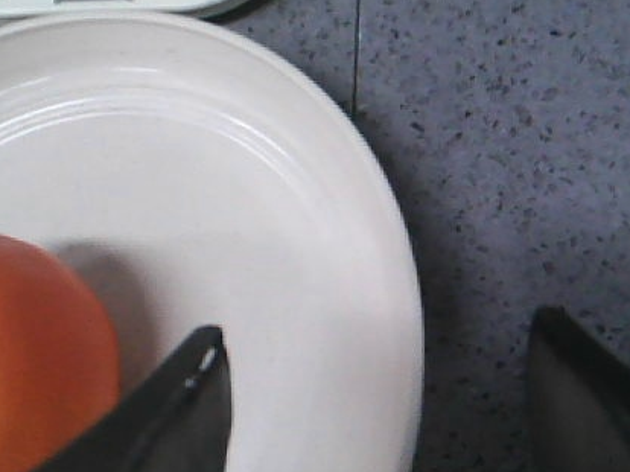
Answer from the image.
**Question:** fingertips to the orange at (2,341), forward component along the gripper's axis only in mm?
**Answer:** Roughly 35 mm.

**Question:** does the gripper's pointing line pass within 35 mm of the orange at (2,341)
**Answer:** No.

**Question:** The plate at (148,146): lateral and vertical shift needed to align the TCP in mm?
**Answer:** Left by 67 mm and up by 1 mm.

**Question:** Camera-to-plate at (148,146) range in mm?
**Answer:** Roughly 217 mm.

